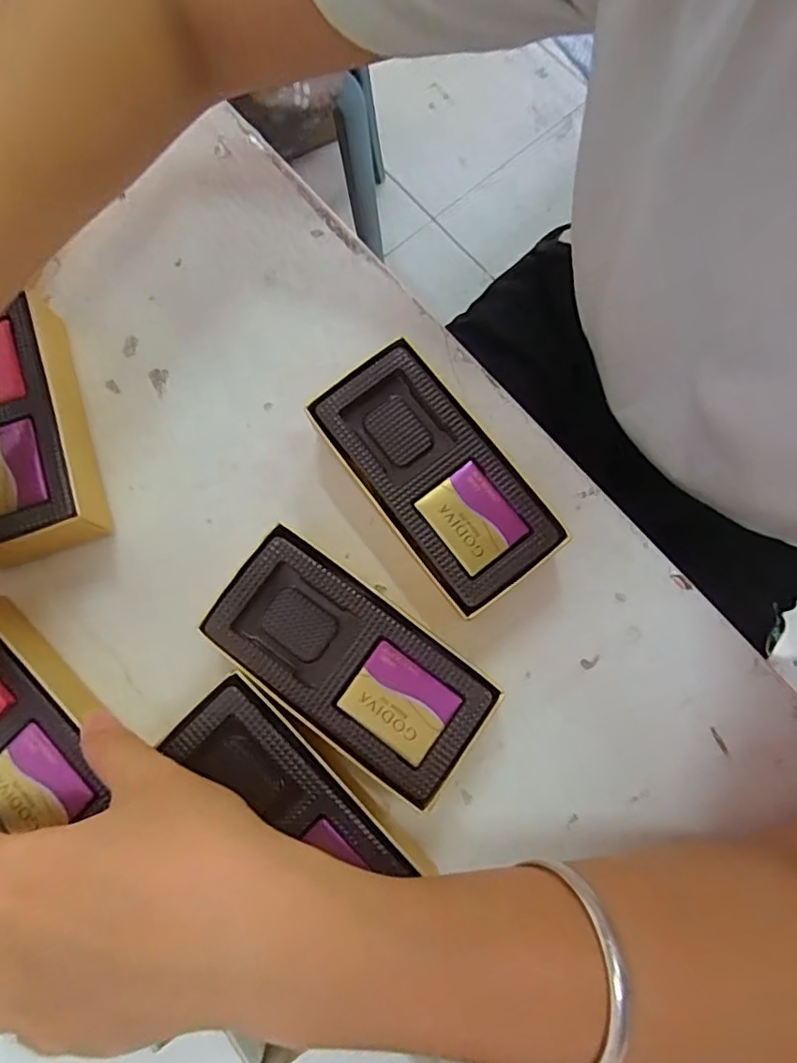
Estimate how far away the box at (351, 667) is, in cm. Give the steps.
Opposite edges: (232, 578), (463, 756)
Real size ≈ 12.2 cm
Size in pixels = √((463 − 232)² + (756 − 578)²) = 292 px
Focal length ≈ 570 px
Depth = focal length × real size ÷ size in pixels = 570 × 12.2 ÷ 292 = 23.8 cm
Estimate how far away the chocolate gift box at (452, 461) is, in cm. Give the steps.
Opposite edges: (351, 371), (519, 580)
Real size ≈ 11.9 cm
Size in pixels = √((519 − 351)² + (580 − 371)²) = 268 px
Depth = focal length × real size ÷ size in pixels = 570 × 11.9 ÷ 268 = 25.3 cm
